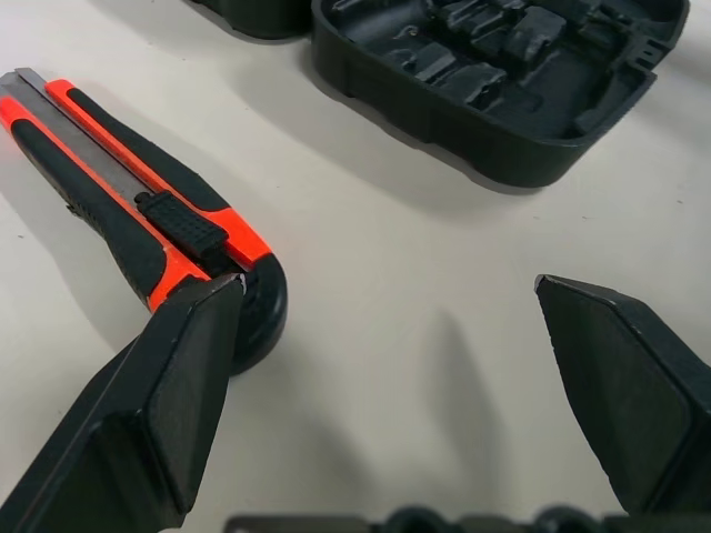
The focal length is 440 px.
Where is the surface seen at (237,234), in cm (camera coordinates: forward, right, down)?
(12.4, -3.4, -0.9)

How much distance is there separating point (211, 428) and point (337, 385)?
0.144 feet

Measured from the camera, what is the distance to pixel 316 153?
16.2 cm

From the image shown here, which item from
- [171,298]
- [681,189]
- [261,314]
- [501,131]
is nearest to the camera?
[171,298]

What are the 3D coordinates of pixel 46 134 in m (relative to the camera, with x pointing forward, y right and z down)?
(0.142, -0.102, -0.044)

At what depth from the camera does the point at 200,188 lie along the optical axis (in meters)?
0.13

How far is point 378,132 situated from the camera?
175mm

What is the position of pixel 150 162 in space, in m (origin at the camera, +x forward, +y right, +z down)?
(0.137, -0.065, -0.033)

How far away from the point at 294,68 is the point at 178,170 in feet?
0.28

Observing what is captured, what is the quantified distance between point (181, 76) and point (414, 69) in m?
0.10

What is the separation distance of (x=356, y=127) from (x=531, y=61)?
96 mm

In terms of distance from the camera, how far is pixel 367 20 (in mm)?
195

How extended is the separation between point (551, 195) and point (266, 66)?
0.431 feet

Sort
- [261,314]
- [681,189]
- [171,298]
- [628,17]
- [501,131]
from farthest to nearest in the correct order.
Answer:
[628,17]
[681,189]
[501,131]
[261,314]
[171,298]

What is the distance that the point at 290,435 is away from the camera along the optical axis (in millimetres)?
108

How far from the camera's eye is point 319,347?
12.2cm

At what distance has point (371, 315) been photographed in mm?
130

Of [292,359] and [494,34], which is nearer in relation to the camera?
[292,359]

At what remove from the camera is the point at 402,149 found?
171 millimetres

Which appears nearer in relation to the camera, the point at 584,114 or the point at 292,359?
the point at 292,359

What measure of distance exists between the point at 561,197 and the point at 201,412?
15.3 cm

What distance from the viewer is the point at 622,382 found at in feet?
0.23
